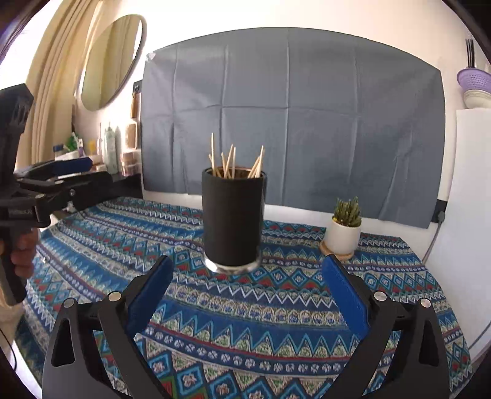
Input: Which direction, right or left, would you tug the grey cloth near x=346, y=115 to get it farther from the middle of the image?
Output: right
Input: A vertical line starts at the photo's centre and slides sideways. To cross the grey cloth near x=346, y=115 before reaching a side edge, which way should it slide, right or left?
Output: right
